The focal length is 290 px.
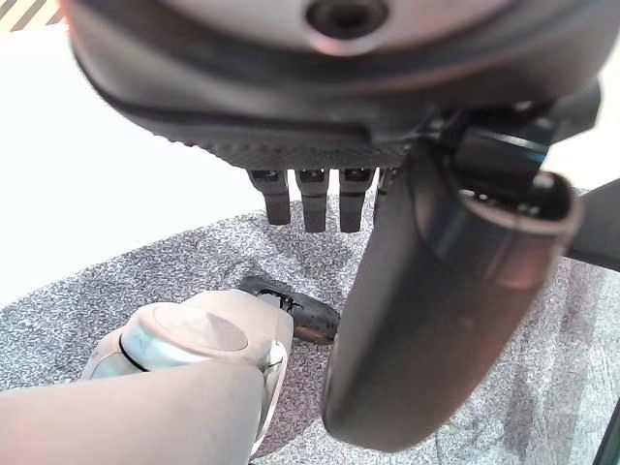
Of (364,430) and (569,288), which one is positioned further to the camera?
(569,288)

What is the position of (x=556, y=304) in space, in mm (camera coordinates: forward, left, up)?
(573, -454, -118)

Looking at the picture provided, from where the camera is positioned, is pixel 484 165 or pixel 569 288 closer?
pixel 484 165

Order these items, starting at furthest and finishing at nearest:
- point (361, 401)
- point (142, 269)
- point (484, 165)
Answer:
1. point (142, 269)
2. point (361, 401)
3. point (484, 165)

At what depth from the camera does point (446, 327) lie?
0.062 m

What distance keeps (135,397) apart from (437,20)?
123mm

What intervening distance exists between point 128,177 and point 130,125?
86mm

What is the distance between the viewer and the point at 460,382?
0.232 feet

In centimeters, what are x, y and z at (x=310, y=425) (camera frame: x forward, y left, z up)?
(48.4, 2.3, -29.9)

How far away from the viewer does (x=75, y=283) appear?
44.4cm

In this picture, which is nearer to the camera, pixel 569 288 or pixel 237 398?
pixel 237 398

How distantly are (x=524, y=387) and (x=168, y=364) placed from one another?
25.07 inches

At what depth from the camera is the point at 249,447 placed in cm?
15.3

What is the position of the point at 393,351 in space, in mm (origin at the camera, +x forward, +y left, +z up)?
(69, -16, -25)

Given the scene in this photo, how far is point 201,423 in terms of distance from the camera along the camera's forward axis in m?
0.114

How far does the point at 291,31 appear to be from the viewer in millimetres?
43

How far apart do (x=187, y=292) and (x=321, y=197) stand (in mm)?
372

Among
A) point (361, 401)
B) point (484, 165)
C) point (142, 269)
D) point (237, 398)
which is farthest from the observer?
point (142, 269)

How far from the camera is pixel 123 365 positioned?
0.147 metres

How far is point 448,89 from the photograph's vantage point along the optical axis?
4.8cm

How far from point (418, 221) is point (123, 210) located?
1.731 feet

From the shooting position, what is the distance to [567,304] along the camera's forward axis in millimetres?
577
